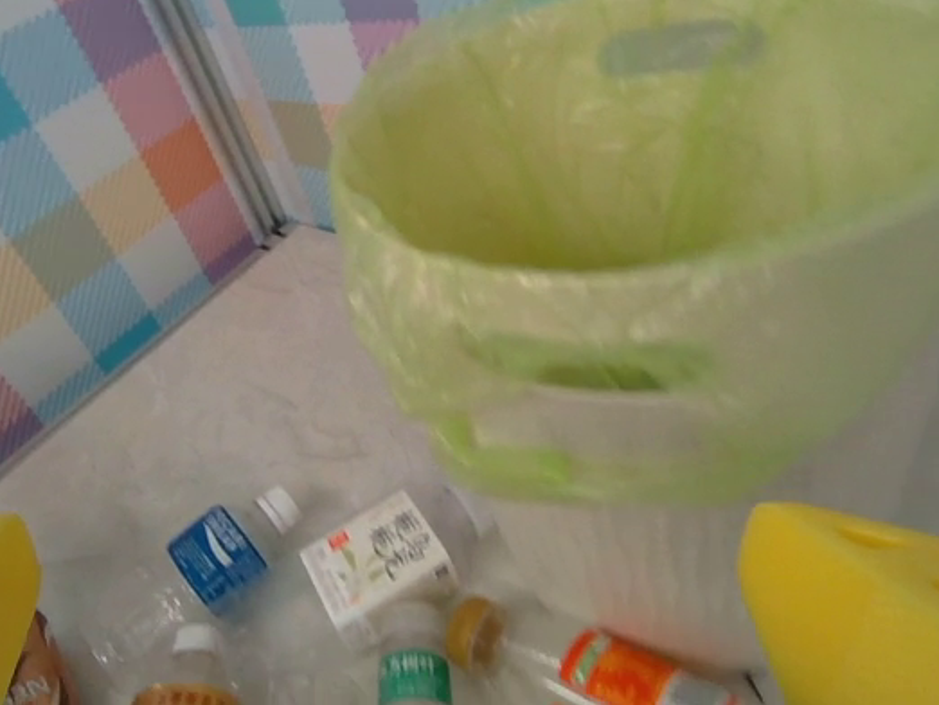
Does the bottle at (411, 662) lie on the left-hand or right-hand side of the gripper?

right

In the wrist cam, what up/down offset separates the end effector's pointing axis from the blue label at (214, 554) (cm)?

30.1 down

How far is the blue label at (214, 554) in front of your fingers, counting only the direction they point (cm)? Just the number.

27.3

Do we move right or left to line up with the blue label at (214, 554)?

left

how far forward must the claw go to be level with the bottle at (411, 662)
I need it in cm. Just the number.

18.6

To point my fingers straight at the bottle at (411, 662), up or down in my image?

down

